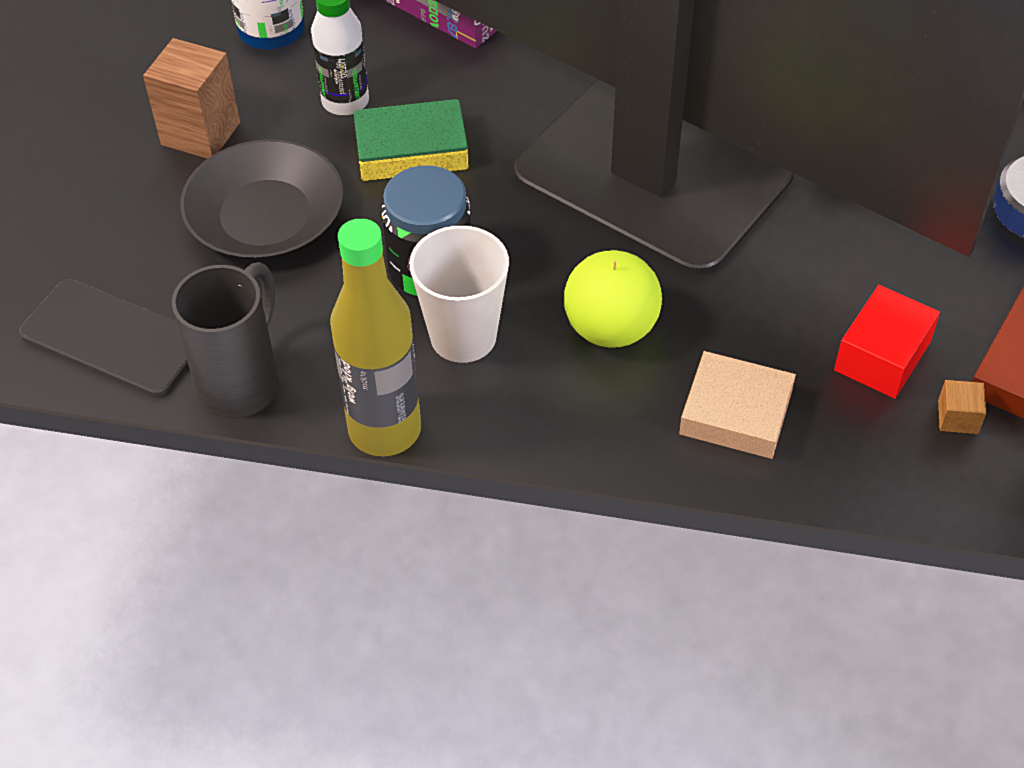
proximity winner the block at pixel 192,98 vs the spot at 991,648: the block at pixel 192,98
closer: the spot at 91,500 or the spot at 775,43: the spot at 775,43
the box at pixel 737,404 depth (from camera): 1.27m
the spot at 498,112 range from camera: 1.51m
